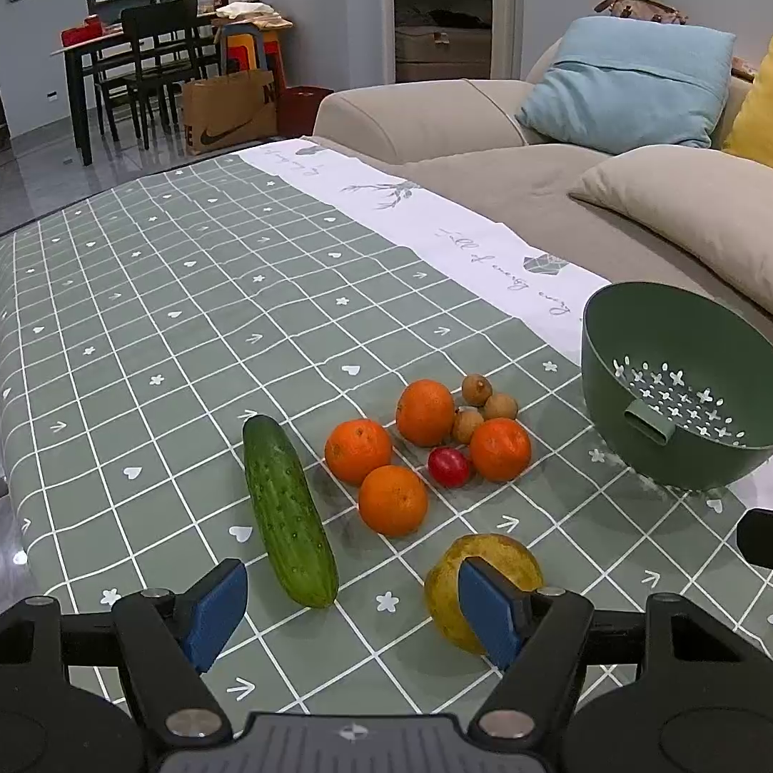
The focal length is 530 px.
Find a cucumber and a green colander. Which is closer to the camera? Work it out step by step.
Cucumber: at (299, 552), depth ≈ 29.4 cm
Green colander: at (688, 392), depth ≈ 42.0 cm
Depths: 29.4 < 42.0
Answer: cucumber
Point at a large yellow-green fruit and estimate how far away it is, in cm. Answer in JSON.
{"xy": [438, 601], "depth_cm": 26.5}
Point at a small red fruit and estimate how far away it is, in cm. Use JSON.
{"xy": [450, 469], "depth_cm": 35.1}
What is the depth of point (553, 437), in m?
0.391
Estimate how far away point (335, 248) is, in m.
0.605
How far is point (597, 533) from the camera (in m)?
0.329
